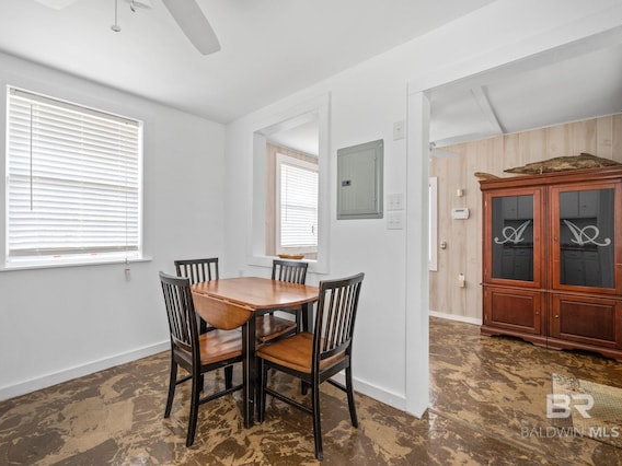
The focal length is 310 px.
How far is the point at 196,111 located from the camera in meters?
3.21

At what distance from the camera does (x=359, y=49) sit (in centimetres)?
216

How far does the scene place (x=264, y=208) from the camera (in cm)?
341

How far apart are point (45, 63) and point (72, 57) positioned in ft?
0.97

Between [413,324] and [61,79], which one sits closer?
[413,324]

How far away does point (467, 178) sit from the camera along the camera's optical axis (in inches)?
163

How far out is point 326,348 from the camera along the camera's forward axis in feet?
5.64

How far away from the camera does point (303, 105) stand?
8.98ft

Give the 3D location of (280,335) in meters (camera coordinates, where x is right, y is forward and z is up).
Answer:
(-0.21, 2.12, -0.70)

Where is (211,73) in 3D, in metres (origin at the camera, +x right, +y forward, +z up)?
(-0.80, 2.48, 1.28)

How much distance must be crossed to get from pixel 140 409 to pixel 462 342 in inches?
120

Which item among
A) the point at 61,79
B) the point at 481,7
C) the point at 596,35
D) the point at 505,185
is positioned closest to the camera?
the point at 596,35

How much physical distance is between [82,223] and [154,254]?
65 cm

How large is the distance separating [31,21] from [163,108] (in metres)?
1.27

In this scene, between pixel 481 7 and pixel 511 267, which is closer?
pixel 481 7

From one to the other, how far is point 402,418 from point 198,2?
2.73 metres

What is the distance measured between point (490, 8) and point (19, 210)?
3370mm

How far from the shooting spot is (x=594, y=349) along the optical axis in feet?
9.86

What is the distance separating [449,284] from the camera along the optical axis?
4.28m

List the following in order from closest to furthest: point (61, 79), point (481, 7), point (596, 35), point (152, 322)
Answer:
point (596, 35), point (481, 7), point (61, 79), point (152, 322)

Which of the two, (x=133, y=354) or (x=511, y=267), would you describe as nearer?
(x=133, y=354)

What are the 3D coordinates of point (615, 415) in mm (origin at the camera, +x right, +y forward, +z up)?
(1982, 2059, -1187)

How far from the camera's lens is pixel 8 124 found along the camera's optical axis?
2.21m
